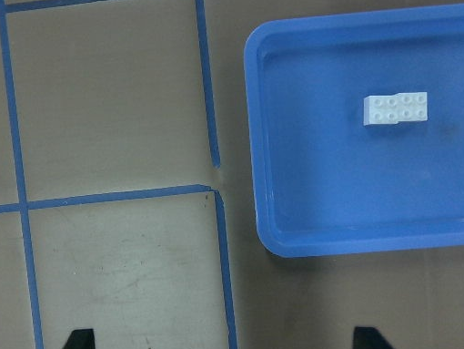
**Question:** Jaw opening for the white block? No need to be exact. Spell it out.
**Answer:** Three centimetres.

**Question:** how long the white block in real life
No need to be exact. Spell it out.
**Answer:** Seven centimetres.

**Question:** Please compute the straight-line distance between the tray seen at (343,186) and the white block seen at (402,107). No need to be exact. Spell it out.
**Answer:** Eleven centimetres.

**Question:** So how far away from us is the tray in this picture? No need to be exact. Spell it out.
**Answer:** Fifty centimetres.

